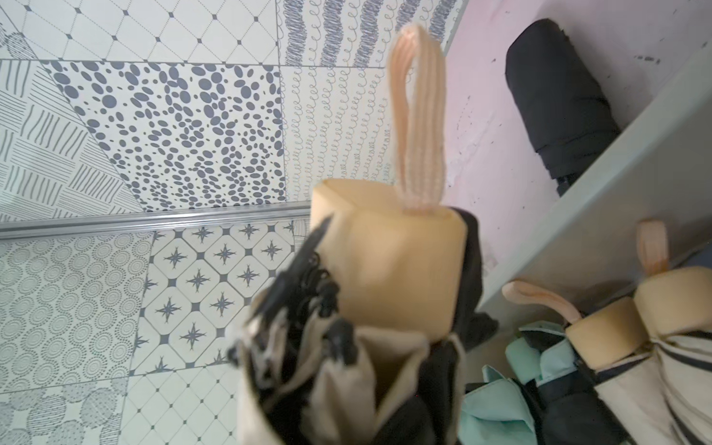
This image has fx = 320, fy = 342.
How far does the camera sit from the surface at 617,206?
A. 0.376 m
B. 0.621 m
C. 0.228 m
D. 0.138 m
D
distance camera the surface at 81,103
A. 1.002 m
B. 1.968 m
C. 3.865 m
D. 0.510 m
D
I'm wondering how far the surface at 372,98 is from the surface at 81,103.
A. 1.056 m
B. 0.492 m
B
